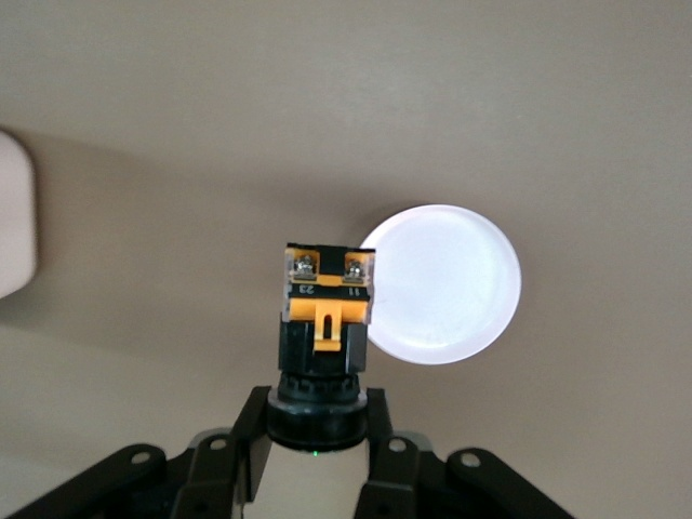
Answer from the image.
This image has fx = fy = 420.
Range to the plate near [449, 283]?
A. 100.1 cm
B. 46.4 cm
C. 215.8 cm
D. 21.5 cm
B
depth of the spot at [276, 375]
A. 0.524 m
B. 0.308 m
A
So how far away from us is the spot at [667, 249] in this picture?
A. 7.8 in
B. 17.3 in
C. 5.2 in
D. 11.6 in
B
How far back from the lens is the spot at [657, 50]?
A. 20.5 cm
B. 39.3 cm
B
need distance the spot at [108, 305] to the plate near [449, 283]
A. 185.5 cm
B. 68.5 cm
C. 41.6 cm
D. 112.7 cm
C
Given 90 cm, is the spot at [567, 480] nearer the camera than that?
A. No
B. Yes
B
